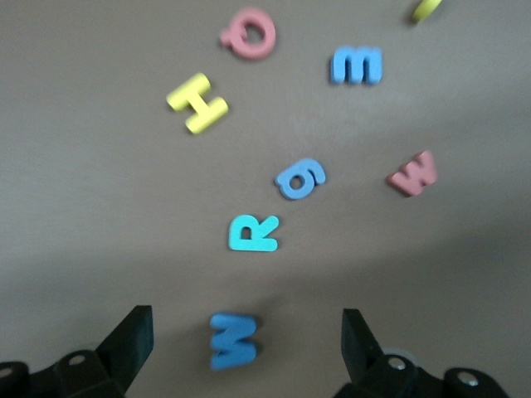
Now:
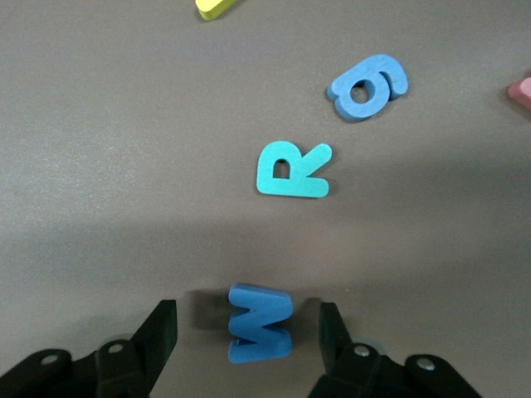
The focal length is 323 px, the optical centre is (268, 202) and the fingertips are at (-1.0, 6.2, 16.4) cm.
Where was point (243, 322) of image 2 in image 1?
[221, 340]
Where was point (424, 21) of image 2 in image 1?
[336, 135]
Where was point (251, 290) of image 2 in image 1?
[227, 316]
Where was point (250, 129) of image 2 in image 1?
[224, 206]
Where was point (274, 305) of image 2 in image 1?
[243, 326]
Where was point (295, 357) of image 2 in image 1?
[258, 363]
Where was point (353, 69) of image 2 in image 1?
[291, 168]
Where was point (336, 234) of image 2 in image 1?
[283, 274]
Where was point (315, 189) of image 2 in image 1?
[268, 246]
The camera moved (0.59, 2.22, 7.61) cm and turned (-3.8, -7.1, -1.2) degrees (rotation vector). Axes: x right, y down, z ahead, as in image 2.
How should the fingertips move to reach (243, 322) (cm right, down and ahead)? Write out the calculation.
Match in image 1: (221, 340)
Lens distortion: small
Without the rotation = (221, 340) rotated by (3.8, 7.1, 1.2) degrees = (259, 313)
Disparity in x = 259 - 243 = 16 px
Pixels from centre = 259 - 268 = -9 px
Depth = (focal length × move right - pixels from centre × move ahead) / disparity = (323 × 0.59 - (-9) × 7.61) / 16 = (190.57 - (-68.49)) / 16 = 259.06 / 16 = 16.2 cm
Right of the camera = (x - centre x) × depth / focal length = (243 - 268) × 16.2 / 323 = -1.3 cm
Down from the camera = (y - centre y) × depth / focal length = (322 - 202) × 16.2 / 323 = 6.0 cm
From the fingertips = (right, down, depth) - fingertips = (-1.3, 6.0, 16.2) - (-1.0, 6.2, 16.4) = (-0.3, -0.2, -0.2) cm
Would closing now pinch that exact spot? yes
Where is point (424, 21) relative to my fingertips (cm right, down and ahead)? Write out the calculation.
Match in image 1: (336, 135)
Lens distortion: small
Without the rotation = (336, 135) rotated by (3.8, 7.1, 1.2) degrees = (382, 111)
Disparity in y = 111 - 21 = 90 px
Pixels from centre = 111 - 202 = -91 px
Depth = (focal length × move down - pixels from centre × move ahead) / disparity = (323 × 2.22 - (-91) × 7.61) / 90 = (717.06 - (-692.51)) / 90 = 1409.57 / 90 = 15.7 cm
Right of the camera ≈ 7.7 cm
Down from the camera ≈ -8.9 cm
From the fingertips = (right, down, depth) - fingertips = (7.7, -8.9, 15.7) - (-1.0, 6.2, 16.4) = (8.7, -15.1, -0.7) cm
Would closing now pinch that exact spot? no
